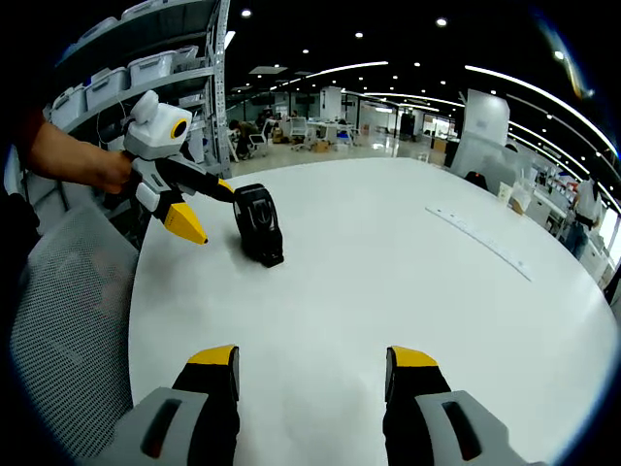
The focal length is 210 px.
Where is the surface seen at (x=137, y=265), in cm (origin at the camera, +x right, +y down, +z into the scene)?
(-29.1, 2.9, 24.9)

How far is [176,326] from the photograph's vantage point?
0.568 ft

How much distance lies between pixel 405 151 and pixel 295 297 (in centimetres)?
527.6

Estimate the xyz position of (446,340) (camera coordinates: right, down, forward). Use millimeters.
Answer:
(138, 95, 163)

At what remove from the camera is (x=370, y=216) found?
14.26 inches

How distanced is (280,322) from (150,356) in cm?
14.7

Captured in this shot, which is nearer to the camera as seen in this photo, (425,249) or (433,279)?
(433,279)

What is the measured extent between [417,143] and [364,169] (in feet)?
18.108

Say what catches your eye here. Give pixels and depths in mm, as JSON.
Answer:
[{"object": "tape measure", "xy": [259, 223], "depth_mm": 241}]

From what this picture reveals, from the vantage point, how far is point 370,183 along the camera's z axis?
0.525 metres

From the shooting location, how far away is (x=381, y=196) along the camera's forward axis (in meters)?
0.447

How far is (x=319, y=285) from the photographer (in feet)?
0.752

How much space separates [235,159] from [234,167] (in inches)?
11.56

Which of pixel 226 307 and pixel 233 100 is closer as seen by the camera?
pixel 226 307

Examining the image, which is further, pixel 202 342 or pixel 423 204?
pixel 423 204

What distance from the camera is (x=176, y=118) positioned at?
0.515 feet

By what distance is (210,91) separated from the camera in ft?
3.172

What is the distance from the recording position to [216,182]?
0.852 ft
